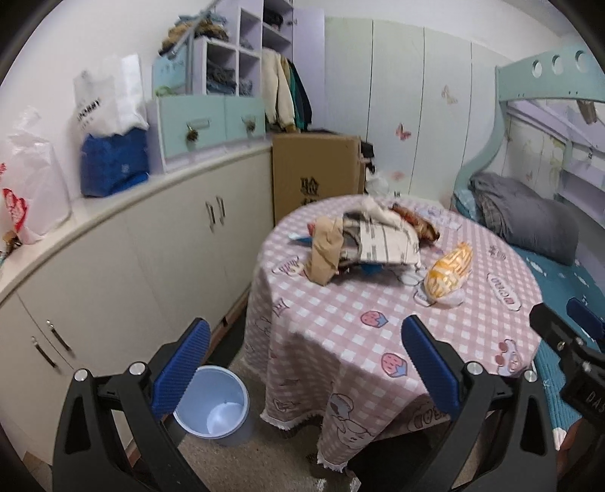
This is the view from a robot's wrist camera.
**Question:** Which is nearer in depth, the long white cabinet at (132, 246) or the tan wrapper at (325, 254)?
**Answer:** the tan wrapper

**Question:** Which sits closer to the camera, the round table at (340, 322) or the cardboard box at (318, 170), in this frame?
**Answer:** the round table

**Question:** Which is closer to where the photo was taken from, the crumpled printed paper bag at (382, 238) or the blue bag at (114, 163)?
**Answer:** the crumpled printed paper bag

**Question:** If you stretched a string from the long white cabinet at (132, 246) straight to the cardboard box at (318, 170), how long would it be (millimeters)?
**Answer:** 923 mm

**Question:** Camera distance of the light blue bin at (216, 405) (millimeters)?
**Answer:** 712 mm

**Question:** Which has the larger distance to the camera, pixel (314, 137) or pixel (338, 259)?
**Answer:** pixel (314, 137)

